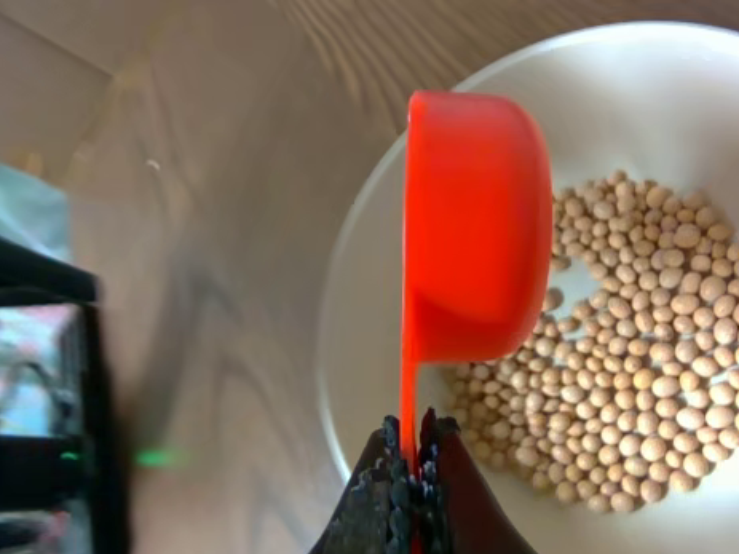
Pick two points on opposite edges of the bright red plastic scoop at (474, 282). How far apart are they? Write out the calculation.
Actual span ≈ 2.8 cm
Edges: (404, 281), (544, 284)
Apparent span = √((544 − 404)² + (284 − 281)²) = 140 px
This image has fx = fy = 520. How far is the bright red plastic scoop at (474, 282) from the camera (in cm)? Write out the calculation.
Distance = focal length × actual span ÷ apparent span = 520 × 2.8 ÷ 140 = 10.4 cm
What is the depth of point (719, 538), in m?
0.138
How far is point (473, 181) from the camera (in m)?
0.098
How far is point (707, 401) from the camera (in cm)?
16.5
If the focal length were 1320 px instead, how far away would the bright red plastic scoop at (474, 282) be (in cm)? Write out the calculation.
Distance = focal length × actual span ÷ apparent span = 1320 × 2.8 ÷ 140 = 26.4 cm
